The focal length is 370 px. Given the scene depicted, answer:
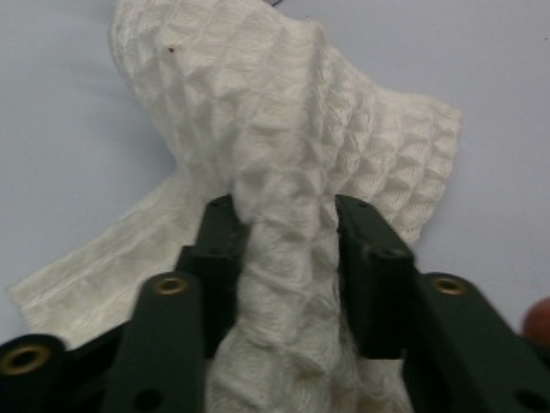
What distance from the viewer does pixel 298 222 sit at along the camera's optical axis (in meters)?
0.082

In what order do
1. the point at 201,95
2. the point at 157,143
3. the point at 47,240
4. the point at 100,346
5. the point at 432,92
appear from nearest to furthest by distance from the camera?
the point at 100,346
the point at 201,95
the point at 47,240
the point at 157,143
the point at 432,92

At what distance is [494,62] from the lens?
19.7cm

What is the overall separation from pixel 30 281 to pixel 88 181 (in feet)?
0.158

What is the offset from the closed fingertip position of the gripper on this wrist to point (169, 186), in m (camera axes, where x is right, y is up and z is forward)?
(-0.042, 0.016, 0.022)

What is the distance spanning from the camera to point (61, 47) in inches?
7.42

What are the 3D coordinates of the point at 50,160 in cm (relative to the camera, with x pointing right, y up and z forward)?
(-9.2, 1.9, 14.8)

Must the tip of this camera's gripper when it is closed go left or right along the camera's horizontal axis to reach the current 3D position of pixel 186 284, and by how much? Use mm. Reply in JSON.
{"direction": "left", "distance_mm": 20}

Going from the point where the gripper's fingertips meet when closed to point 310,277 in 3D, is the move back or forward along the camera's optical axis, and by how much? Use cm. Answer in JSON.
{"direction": "back", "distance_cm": 3.4}

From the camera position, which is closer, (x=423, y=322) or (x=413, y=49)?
(x=423, y=322)

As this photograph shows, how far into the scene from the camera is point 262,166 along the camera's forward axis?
0.088 m

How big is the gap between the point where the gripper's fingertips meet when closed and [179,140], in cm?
4.4

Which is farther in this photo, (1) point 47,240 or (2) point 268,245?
(1) point 47,240

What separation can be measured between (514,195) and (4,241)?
0.192m

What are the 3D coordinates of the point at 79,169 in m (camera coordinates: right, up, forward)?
(-0.079, 0.015, 0.147)

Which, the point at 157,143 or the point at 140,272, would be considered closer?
the point at 140,272

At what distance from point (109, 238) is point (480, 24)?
22.7 cm

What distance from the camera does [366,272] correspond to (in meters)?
0.077

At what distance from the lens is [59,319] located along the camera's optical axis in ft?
0.340

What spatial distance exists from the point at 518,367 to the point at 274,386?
0.040 metres

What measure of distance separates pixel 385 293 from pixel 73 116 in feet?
0.503

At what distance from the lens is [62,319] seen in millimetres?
104

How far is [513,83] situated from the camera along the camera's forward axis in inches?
7.43

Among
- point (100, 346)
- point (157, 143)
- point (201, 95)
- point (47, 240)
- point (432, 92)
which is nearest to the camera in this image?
point (100, 346)

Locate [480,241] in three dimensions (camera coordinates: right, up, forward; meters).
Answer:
(0.074, -0.013, 0.138)

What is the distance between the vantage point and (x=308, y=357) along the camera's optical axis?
0.241ft

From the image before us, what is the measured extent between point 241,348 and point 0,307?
9.2 centimetres
